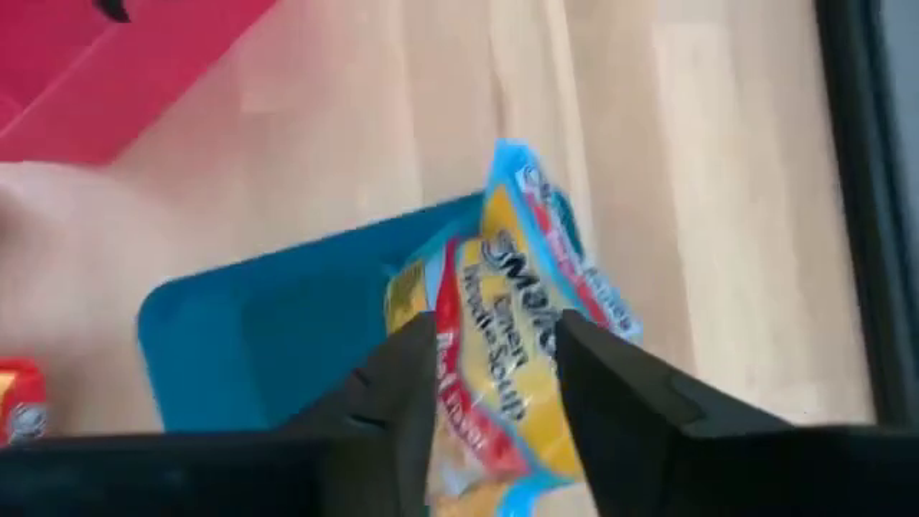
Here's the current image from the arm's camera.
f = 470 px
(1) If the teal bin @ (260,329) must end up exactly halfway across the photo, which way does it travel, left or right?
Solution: right
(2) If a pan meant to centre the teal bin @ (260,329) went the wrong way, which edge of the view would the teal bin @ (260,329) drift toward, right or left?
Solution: left
